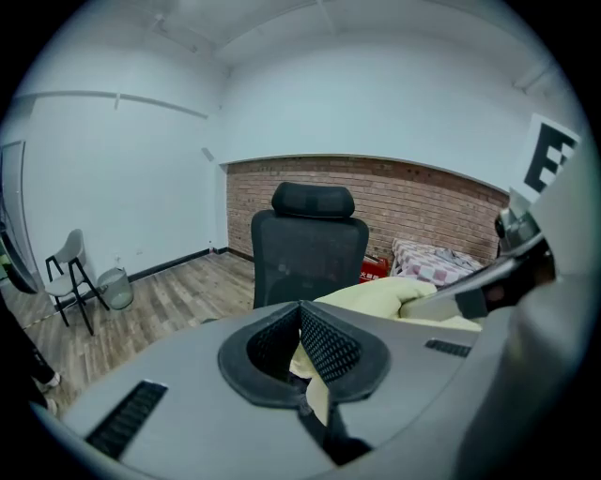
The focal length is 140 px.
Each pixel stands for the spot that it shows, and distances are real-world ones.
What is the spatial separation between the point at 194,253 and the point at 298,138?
6.654 feet

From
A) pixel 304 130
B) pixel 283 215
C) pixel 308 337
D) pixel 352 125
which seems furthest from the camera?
pixel 304 130

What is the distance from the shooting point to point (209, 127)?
1.47 m

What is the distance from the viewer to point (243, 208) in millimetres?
1840

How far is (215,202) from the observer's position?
1.85 metres

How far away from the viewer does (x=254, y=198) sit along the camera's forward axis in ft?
5.63

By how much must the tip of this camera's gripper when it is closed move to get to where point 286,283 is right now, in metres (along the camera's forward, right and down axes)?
(0.441, -0.050, 0.138)

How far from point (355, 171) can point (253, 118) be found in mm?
1296

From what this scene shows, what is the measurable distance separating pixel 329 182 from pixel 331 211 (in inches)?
32.87

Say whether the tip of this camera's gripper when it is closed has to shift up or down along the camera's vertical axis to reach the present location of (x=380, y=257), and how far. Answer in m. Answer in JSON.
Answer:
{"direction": "down", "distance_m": 0.147}

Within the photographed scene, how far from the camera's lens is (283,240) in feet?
1.90

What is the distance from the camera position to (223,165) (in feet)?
5.85

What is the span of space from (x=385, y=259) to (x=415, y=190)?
0.67m

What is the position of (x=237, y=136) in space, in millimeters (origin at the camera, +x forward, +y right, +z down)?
(1457, -743, -1240)

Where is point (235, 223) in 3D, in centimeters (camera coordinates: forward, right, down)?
(198.3, -91.4, -18.8)

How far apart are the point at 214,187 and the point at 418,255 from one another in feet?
7.75

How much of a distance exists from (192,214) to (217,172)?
67.7 cm

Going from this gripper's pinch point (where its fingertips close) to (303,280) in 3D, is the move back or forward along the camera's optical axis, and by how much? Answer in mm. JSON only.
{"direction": "forward", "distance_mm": 446}

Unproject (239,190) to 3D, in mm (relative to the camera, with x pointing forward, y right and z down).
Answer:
(1797, -779, -621)

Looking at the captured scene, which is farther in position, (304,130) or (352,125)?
(304,130)

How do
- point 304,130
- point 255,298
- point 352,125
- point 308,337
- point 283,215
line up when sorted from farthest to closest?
1. point 304,130
2. point 352,125
3. point 283,215
4. point 255,298
5. point 308,337

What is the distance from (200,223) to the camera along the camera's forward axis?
180.4 cm

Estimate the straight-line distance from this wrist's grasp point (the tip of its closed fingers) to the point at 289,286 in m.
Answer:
0.47

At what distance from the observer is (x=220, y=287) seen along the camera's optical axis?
54.22 inches

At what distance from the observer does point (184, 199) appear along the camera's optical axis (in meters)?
1.51

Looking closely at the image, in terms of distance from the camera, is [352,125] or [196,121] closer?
[352,125]

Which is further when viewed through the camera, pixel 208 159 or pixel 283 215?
pixel 208 159
